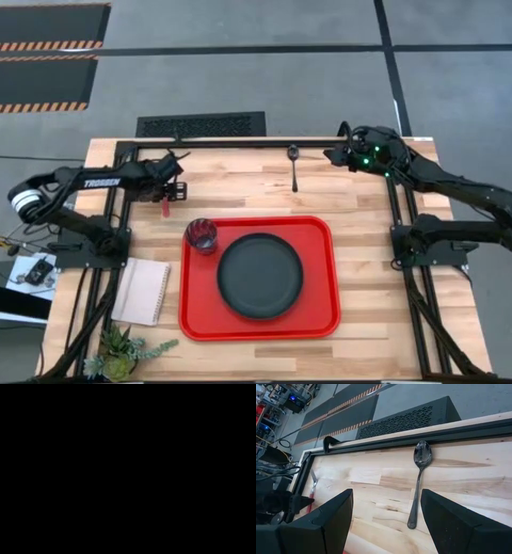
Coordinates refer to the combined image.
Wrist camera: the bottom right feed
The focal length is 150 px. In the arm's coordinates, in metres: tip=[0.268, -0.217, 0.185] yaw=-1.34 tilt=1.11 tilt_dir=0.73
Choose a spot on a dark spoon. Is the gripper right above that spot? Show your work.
Dark spoon: pixel (419, 476)
Spot straight below the gripper: (469, 530)
Error right in the picture ≈ -0.058 m
Error up in the picture ≈ 0.108 m
Picture right, in the arm's axes = (cos(yaw), sin(yaw)) = (cos(-1.34), sin(-1.34)) = (0.229, -0.973)
Picture up, in the arm's axes = (-sin(yaw), cos(yaw)) = (0.973, 0.229)
Move = error right * picture right + error up * picture up = -0.058 * (0.229, -0.973) + 0.108 * (0.973, 0.229) = (0.092, 0.081) m
Target = tip + move = (0.268, -0.217) + (0.092, 0.081) = (0.360, -0.136) m
Distance to move = sqrt(0.092^2 + 0.081^2) = 0.123 m
Lined up (within 0.02 m)? 0.123 >= 0.02, so no
